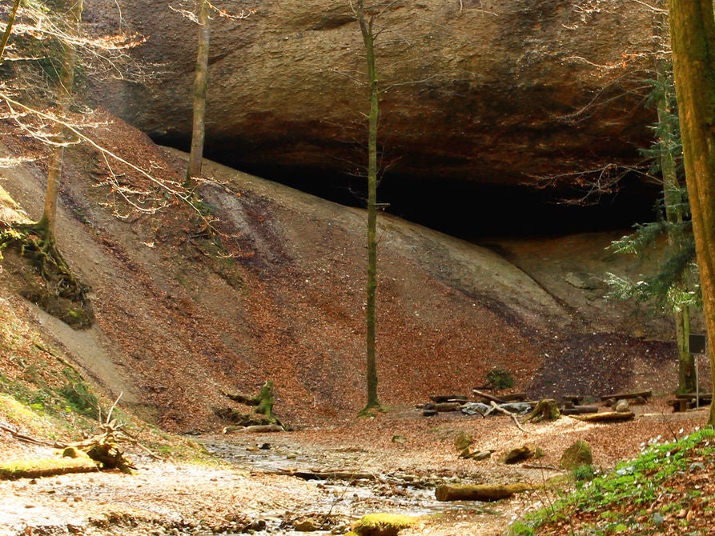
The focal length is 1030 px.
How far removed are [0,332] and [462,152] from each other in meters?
16.9

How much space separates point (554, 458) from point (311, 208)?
57.1ft

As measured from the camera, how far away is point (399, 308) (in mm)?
28011

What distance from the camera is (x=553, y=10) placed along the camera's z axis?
29.0m

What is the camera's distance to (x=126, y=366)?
21666 millimetres

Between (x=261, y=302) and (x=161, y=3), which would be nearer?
(x=261, y=302)

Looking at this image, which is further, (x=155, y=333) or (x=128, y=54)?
(x=128, y=54)

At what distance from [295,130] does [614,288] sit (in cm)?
1402

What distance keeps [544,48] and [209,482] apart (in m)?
19.1

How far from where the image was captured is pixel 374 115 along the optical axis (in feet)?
80.1

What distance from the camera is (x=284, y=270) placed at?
28543 millimetres

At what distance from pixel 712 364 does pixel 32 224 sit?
17.0m

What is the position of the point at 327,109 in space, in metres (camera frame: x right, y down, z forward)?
(-0.83, -4.75, 31.62)

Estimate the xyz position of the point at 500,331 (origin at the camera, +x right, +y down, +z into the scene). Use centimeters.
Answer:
(390, 173, 2785)

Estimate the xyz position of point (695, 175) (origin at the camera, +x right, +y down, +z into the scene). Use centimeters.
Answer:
(304, -84, 898)

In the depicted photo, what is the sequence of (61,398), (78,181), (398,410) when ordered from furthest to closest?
(78,181), (398,410), (61,398)

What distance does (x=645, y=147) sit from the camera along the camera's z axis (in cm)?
2859

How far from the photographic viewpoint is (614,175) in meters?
30.6

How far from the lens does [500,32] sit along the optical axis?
2954cm

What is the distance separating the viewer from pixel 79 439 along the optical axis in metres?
15.5

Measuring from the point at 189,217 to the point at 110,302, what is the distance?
17.7ft

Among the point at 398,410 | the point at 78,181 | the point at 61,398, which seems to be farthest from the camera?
the point at 78,181

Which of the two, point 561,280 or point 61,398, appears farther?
point 561,280
